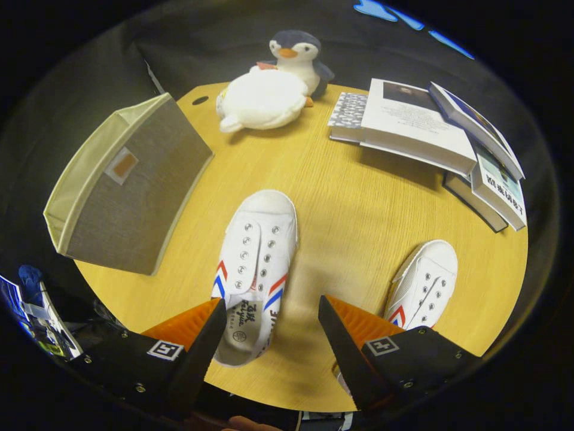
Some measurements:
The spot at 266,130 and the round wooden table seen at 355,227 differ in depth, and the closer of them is the round wooden table seen at 355,227.
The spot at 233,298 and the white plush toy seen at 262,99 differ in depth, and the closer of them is the spot at 233,298.
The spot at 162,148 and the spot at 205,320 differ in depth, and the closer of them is the spot at 205,320.
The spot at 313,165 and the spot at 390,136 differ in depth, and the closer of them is the spot at 390,136.
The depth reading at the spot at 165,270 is 24.7cm.
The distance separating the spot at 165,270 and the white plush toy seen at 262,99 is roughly 34.6cm.
